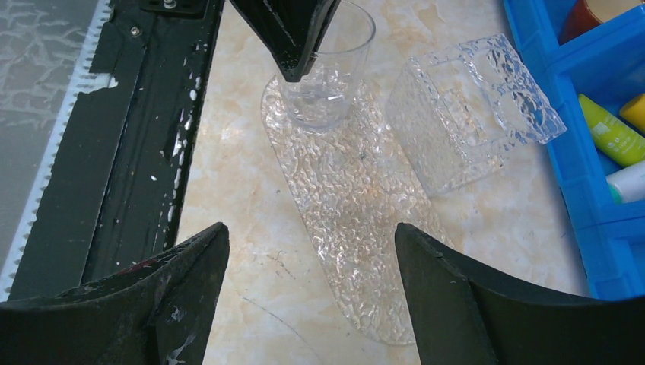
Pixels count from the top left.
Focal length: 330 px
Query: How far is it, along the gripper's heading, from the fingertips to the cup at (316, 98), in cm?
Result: About 15.7 cm along the axis.
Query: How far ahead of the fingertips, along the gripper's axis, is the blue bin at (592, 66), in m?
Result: I'd say 0.188 m.
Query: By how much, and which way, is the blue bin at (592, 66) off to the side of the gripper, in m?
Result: My estimate is 0.246 m right.
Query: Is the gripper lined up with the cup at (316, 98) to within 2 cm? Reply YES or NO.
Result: NO.
